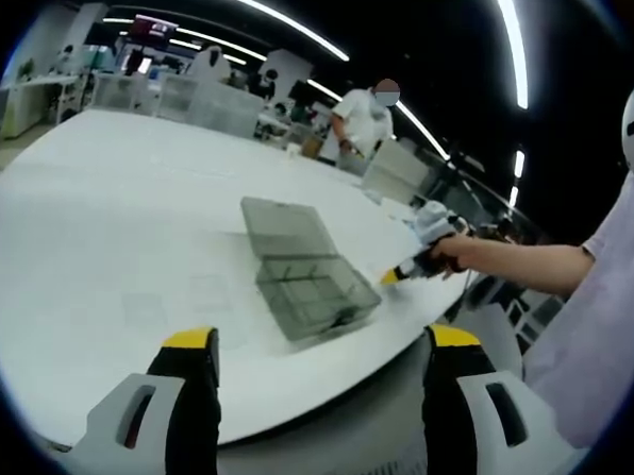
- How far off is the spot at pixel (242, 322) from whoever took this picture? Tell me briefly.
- Approximately 24.9 cm.
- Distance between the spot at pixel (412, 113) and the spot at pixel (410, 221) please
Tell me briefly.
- Roughly 437.2 cm.
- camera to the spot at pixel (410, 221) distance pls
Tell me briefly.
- Depth: 124.0 cm.
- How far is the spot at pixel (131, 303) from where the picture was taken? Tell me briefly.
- Somewhere near 18.0 cm.
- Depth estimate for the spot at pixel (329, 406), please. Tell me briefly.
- Depth: 21.2 cm.
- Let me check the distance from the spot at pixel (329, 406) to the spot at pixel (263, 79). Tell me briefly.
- I'd say 474.6 cm.
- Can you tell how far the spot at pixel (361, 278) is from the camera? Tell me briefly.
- The camera is 37.1 cm from the spot at pixel (361, 278).
